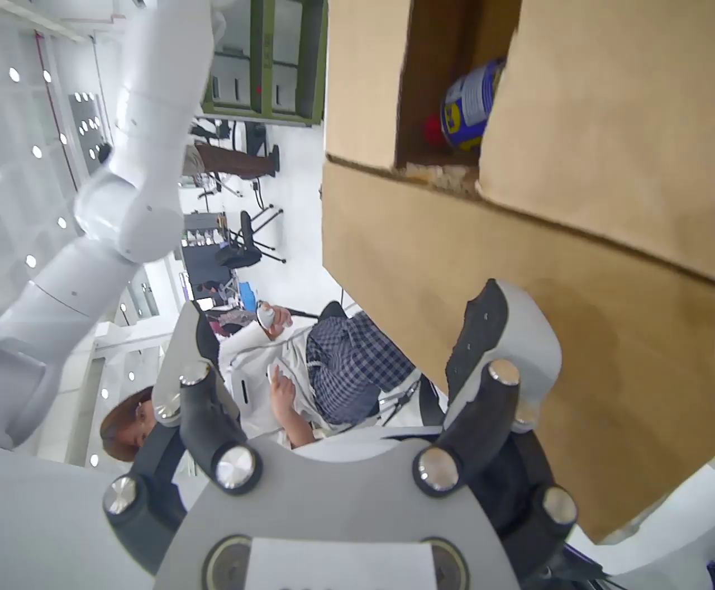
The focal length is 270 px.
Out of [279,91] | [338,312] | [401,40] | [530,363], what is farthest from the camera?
[279,91]

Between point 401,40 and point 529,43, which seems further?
point 401,40

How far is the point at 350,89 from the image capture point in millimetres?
201

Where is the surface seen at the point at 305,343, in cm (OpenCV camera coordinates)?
(-14.3, 20.7, 96.8)

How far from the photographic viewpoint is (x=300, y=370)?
91.7cm

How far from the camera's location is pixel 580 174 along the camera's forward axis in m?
0.086

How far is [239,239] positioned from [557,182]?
144.57 inches

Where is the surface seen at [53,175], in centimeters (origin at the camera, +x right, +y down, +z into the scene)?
(-511.0, -196.1, 437.0)

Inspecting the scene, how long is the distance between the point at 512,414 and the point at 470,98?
0.793ft

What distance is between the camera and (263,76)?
1403mm

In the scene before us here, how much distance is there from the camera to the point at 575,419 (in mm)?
109

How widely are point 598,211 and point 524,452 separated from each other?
0.082m

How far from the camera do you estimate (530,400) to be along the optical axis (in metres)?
0.076

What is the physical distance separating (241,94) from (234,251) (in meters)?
1.663

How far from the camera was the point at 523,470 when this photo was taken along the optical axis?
0.067 meters

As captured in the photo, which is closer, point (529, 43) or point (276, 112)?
point (529, 43)

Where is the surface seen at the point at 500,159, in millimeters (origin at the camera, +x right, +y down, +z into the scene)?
(67, -55, 110)

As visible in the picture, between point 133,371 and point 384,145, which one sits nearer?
point 384,145

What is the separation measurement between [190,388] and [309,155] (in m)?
2.270

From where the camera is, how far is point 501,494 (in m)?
0.066

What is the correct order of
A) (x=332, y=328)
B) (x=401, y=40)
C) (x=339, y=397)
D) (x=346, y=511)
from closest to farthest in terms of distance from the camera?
1. (x=346, y=511)
2. (x=401, y=40)
3. (x=339, y=397)
4. (x=332, y=328)

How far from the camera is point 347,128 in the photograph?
216 mm

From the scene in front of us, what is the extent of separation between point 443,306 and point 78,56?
7.052 meters
